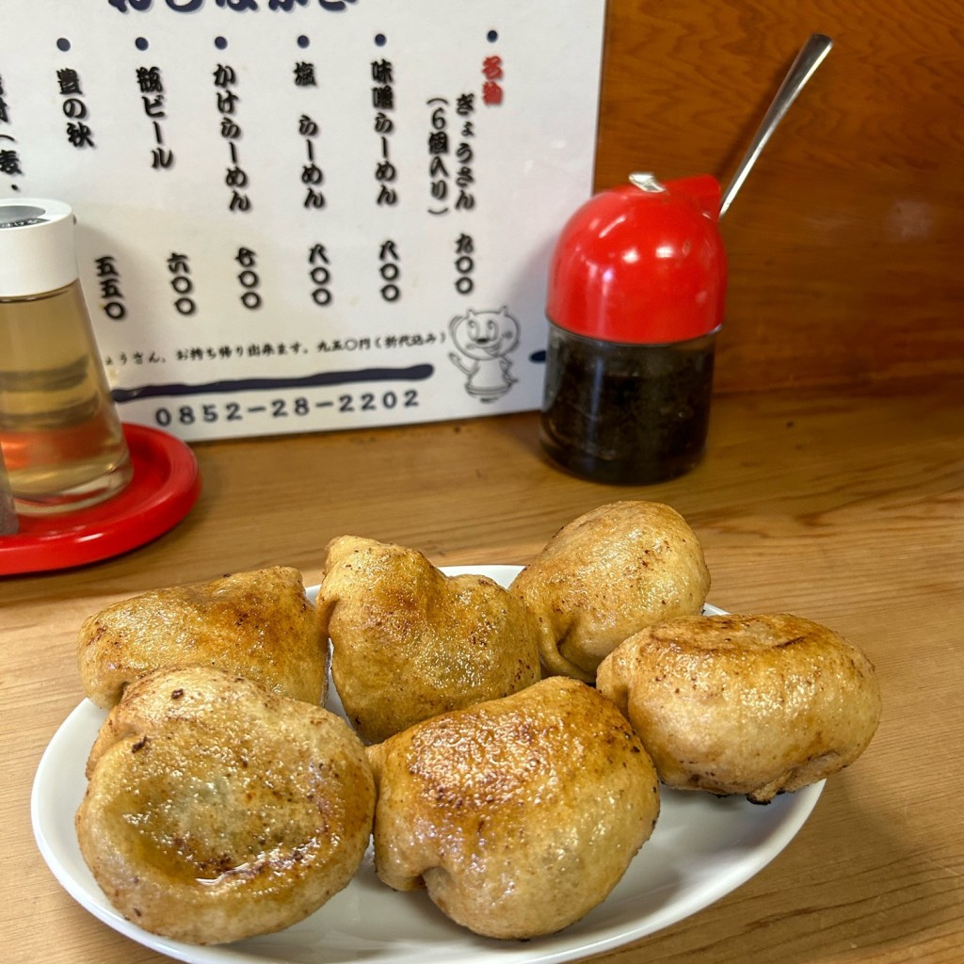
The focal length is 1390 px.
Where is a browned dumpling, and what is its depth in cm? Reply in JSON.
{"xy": [224, 805], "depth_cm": 34.0}
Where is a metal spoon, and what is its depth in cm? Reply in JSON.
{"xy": [779, 109], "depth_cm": 53.7}
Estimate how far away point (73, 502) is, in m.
0.500
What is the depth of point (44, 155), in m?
0.493
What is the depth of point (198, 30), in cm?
48.7
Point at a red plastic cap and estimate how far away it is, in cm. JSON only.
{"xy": [642, 264], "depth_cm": 49.9}
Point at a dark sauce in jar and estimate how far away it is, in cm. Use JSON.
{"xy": [627, 407], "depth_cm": 52.5}
